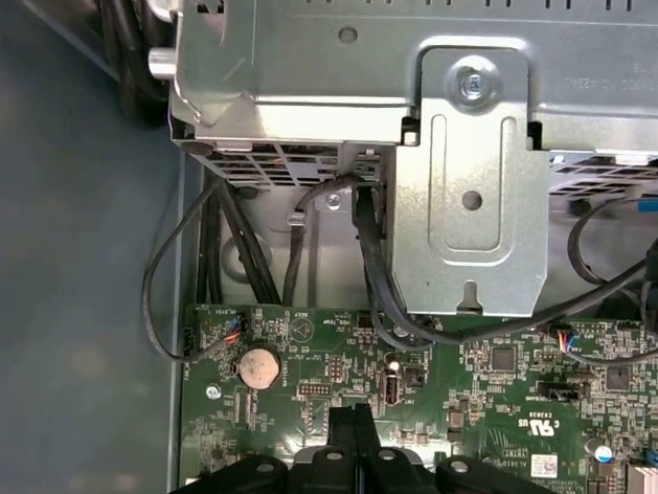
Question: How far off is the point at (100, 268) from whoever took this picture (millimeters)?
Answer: 138 mm.

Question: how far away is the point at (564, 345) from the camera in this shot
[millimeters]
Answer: 190 mm.

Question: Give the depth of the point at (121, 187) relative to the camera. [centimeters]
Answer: 15.1 cm.

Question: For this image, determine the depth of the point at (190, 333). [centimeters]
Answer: 20.4 cm.

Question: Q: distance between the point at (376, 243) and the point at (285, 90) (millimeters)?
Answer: 57 mm.

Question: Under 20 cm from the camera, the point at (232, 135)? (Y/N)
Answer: Y.

